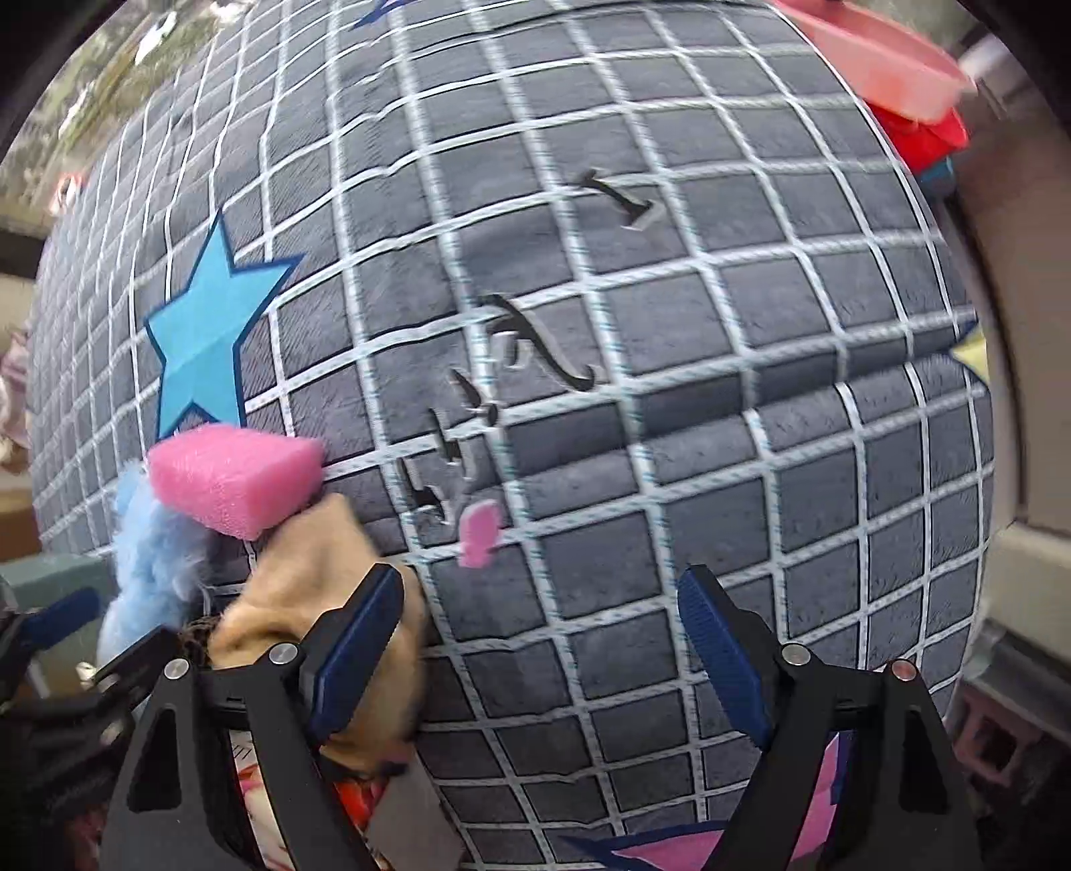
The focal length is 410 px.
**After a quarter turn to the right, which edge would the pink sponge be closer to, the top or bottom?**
top

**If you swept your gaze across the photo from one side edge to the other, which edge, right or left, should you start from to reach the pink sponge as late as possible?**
right

